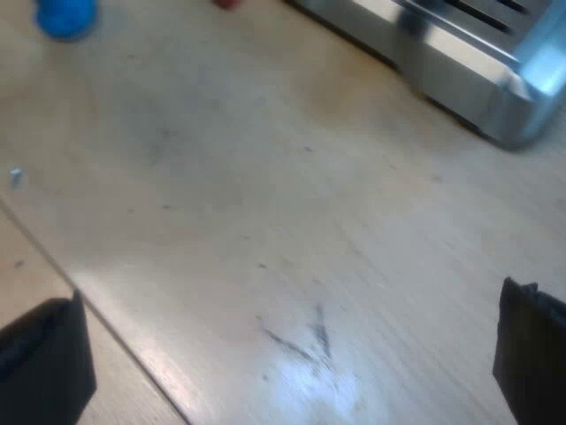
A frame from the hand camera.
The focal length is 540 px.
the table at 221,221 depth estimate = 36 cm.
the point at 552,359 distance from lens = 9 cm.
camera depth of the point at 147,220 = 37 cm.
